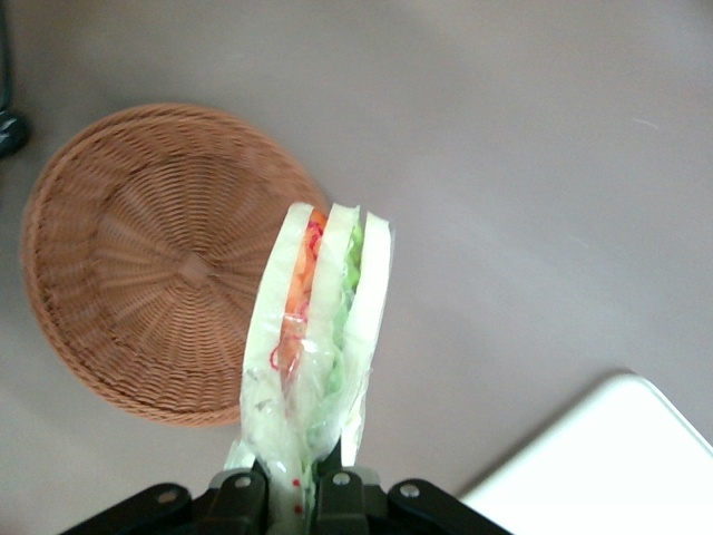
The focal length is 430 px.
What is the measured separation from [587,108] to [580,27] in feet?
0.23

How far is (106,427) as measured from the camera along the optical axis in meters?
0.48

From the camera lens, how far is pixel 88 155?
0.38m

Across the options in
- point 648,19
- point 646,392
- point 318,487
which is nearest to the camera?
point 318,487

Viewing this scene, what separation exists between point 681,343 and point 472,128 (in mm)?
302

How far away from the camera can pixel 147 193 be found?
1.357ft

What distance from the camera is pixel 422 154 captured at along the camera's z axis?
16.19 inches

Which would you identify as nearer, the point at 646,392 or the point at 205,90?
the point at 205,90

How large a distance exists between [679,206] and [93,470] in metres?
0.68

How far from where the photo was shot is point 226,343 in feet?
1.43

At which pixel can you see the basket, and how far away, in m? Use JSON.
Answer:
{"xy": [146, 268], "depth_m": 0.427}

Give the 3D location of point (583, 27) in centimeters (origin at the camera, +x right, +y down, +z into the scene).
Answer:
(20.1, -22.1, 38.6)

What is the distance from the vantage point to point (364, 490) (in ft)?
0.38

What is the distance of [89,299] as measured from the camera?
1.414ft

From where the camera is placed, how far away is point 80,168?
0.38 meters

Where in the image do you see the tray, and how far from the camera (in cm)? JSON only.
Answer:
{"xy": [613, 468], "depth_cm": 45.5}

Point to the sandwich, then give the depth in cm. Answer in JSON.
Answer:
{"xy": [318, 323], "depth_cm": 13.6}

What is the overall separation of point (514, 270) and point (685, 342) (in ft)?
0.62

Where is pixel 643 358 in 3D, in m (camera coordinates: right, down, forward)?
(0.289, 0.087, 0.437)

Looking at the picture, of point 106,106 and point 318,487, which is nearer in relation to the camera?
point 318,487
